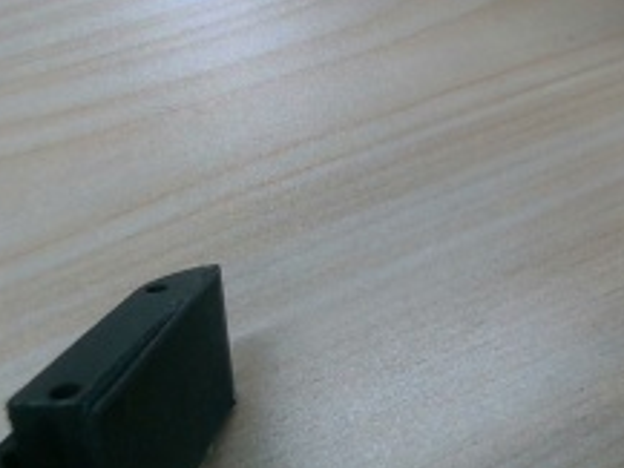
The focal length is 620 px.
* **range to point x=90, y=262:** 0.12 meters
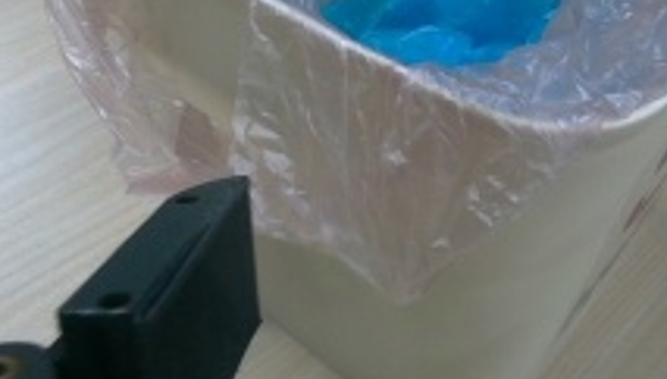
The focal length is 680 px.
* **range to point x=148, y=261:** 0.08 meters
